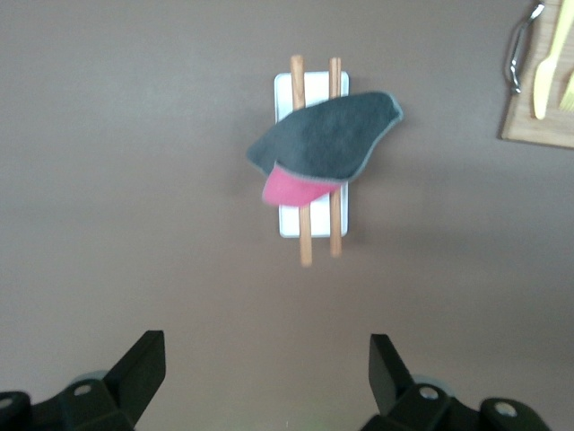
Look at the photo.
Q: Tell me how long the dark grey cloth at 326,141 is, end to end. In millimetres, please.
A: around 190 mm
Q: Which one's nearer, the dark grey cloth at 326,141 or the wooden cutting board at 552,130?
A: The dark grey cloth is in front.
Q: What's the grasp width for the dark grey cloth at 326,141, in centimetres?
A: It measures about 9 cm.
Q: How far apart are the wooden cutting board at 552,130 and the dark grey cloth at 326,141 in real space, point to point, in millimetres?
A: 348 mm
